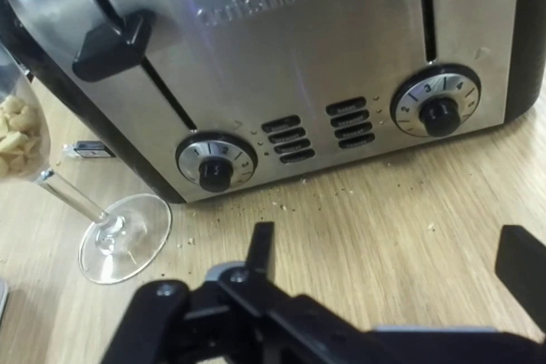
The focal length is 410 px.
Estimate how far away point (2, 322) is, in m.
0.299
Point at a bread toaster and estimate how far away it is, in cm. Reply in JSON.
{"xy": [302, 69], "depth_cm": 20.4}
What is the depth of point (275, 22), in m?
0.184
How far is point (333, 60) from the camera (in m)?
0.201
